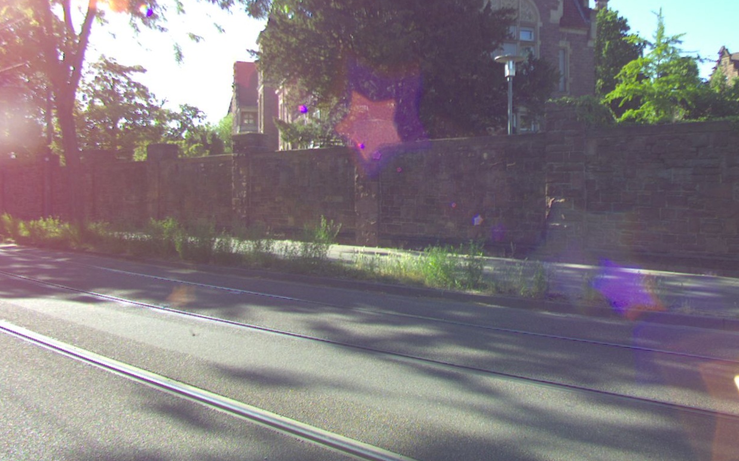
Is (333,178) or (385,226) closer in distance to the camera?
(385,226)

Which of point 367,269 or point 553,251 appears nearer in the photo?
point 367,269

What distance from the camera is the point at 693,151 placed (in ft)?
28.7

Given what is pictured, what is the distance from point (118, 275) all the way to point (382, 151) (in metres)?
5.71

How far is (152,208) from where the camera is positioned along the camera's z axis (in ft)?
65.8

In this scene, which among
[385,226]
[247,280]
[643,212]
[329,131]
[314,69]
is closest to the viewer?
[643,212]

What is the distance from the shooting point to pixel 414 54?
17.8m

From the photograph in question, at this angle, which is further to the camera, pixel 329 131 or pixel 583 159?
pixel 329 131

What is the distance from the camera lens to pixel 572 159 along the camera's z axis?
10029mm

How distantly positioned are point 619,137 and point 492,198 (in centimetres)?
265

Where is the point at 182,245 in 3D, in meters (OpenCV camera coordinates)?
(-3.64, 0.26, 12.09)

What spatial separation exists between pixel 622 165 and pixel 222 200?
1153cm

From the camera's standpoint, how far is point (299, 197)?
1517 cm

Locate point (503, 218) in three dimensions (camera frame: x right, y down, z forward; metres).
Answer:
(2.55, -0.21, 11.17)

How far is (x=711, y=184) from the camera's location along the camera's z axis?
861 centimetres

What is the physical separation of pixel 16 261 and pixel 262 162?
585 centimetres

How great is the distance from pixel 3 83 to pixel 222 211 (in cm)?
2845

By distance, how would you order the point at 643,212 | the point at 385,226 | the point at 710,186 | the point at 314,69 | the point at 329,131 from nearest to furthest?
the point at 710,186 < the point at 643,212 < the point at 385,226 < the point at 314,69 < the point at 329,131

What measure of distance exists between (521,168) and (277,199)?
23.5 feet

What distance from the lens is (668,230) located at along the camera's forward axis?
29.9 feet

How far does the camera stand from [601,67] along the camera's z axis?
6580 centimetres

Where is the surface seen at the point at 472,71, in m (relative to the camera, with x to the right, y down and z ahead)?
(3.08, -4.61, 17.27)

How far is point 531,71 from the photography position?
1894cm
